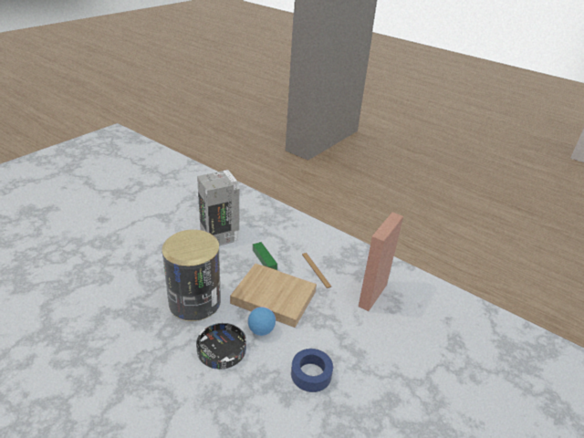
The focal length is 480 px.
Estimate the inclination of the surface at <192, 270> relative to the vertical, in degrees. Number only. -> 0
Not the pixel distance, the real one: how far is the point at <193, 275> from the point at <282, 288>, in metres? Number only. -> 0.147
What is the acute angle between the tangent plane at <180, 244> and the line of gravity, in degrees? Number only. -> 90
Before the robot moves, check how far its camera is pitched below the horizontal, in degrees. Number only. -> 35
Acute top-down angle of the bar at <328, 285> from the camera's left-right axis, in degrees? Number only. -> 65
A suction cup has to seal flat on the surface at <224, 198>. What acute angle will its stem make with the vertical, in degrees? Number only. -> 90
